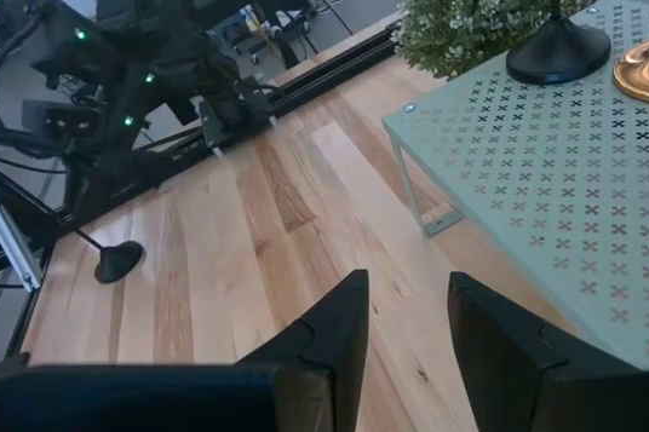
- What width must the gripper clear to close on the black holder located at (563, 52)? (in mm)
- That'd be about 61 millimetres.
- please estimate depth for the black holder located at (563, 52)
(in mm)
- That's 260 millimetres.
